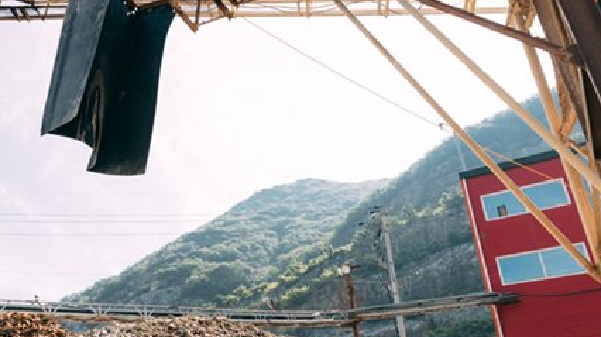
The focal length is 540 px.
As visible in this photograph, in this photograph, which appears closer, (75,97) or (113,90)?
(75,97)

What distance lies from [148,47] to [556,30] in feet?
21.1

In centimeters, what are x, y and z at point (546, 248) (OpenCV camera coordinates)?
(967, 330, 2548)

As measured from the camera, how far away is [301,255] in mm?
73244

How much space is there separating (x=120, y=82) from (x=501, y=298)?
768 inches

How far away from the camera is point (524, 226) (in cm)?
2619

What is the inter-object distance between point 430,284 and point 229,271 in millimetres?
28733

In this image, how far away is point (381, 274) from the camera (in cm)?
5368

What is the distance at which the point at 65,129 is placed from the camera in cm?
776

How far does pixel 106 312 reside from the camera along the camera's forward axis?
829 inches

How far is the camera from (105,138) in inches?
364

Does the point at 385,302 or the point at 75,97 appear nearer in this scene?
the point at 75,97

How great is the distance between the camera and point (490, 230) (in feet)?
88.0

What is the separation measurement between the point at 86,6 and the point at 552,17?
6531 mm

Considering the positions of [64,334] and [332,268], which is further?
[332,268]

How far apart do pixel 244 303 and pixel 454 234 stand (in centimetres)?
2145

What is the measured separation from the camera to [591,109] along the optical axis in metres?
6.50

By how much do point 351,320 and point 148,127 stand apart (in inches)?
484

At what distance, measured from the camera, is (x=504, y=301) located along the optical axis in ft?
79.6

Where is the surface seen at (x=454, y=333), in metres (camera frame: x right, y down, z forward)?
(10.22, 11.74, 42.35)

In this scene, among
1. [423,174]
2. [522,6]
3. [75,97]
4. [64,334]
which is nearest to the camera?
[64,334]

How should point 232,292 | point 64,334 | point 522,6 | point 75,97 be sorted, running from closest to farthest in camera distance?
point 64,334 < point 75,97 < point 522,6 < point 232,292

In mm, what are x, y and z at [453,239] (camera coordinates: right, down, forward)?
(13111, 6438, 54530)
